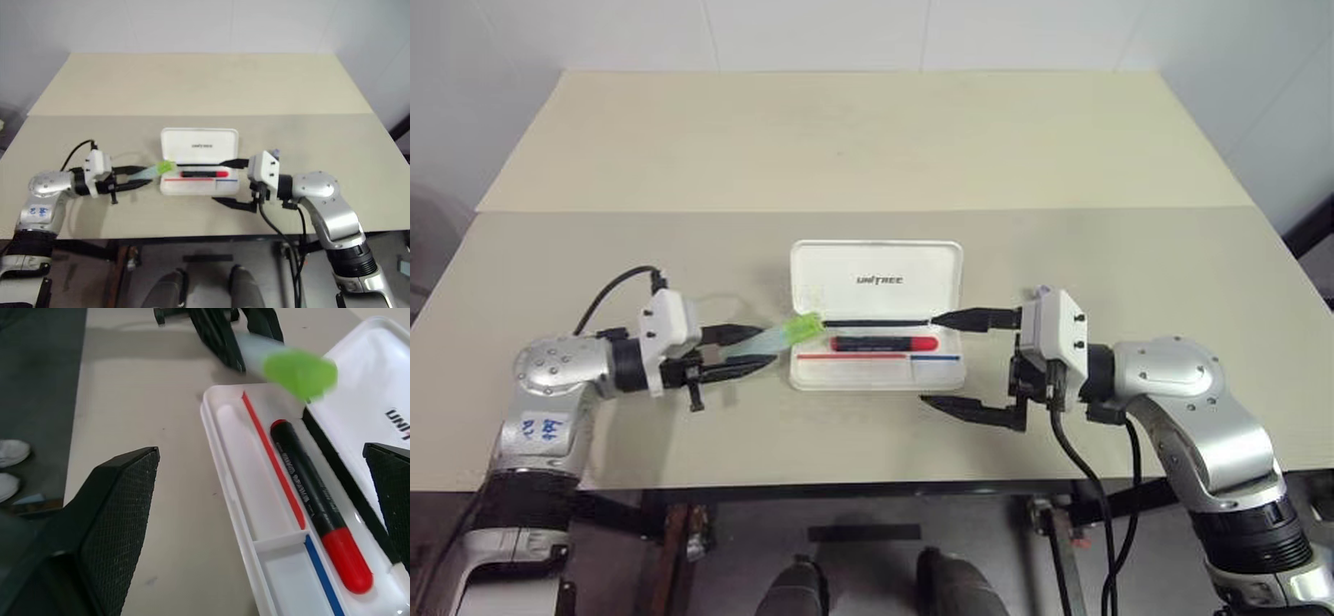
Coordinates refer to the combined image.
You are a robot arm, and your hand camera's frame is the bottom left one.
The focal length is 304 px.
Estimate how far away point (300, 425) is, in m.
0.266
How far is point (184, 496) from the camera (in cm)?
20.3
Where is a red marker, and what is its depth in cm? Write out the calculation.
Pixel: (319, 505)
Opposite edges: (275, 423), (365, 592)
Size in the image = √((365 − 275)² + (592 − 423)²) = 191 px
Real size ≈ 13.1 cm
Distance from the camera = focal length × real size ÷ size in the image = 304 × 13.1 ÷ 191 = 20.9 cm
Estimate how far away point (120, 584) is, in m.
0.069
